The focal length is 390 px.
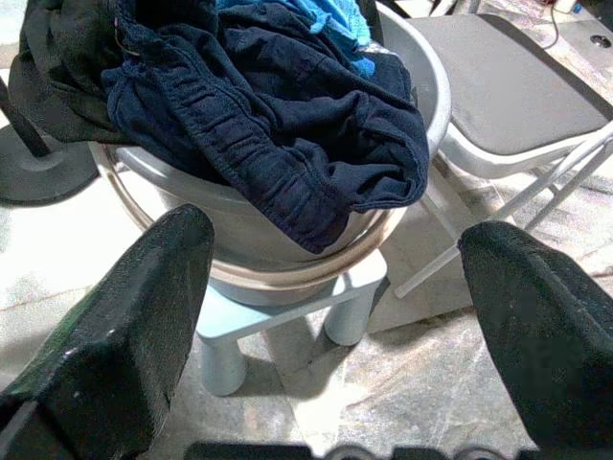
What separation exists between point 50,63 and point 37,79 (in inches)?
1.06

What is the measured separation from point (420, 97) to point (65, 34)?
0.30m

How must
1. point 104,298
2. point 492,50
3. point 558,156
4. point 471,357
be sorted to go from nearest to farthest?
point 104,298
point 558,156
point 492,50
point 471,357

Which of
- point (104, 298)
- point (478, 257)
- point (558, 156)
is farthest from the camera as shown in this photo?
point (558, 156)

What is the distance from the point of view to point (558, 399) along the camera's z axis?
0.07m

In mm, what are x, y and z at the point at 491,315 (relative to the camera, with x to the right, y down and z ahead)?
(43, 20, 90)

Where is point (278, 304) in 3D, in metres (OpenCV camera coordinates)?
(-0.040, 0.111, 0.564)

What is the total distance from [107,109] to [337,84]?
0.16 m

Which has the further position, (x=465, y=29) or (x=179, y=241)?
(x=465, y=29)

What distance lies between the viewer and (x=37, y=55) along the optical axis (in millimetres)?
284

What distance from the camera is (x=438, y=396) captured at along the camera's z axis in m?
0.81

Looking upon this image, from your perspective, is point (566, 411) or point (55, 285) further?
point (55, 285)

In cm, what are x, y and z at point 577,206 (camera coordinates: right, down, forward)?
(78.6, -6.0, 112.3)

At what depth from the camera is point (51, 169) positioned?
3.196 ft

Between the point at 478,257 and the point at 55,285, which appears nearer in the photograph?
the point at 478,257

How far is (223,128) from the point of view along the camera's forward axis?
243 millimetres

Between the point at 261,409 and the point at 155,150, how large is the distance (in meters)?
0.64

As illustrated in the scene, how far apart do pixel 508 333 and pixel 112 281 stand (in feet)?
0.26

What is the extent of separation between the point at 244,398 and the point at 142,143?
641 millimetres

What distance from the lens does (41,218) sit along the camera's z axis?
93.7cm

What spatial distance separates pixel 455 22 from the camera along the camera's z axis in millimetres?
792

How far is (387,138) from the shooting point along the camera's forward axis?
266mm

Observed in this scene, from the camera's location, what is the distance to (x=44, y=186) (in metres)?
0.95
